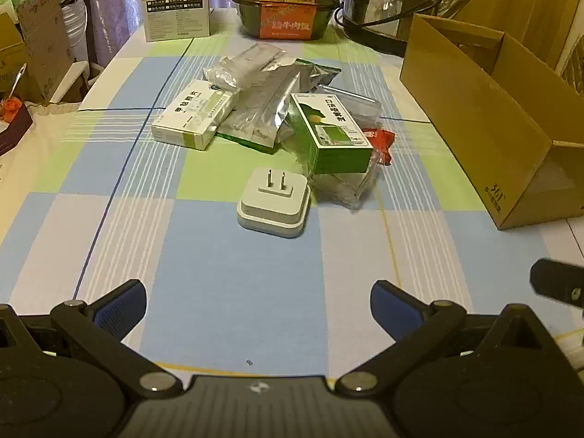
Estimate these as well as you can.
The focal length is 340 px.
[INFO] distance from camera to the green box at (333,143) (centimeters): 30.3
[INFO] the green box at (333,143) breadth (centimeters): 6.7
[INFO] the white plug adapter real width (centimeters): 6.1
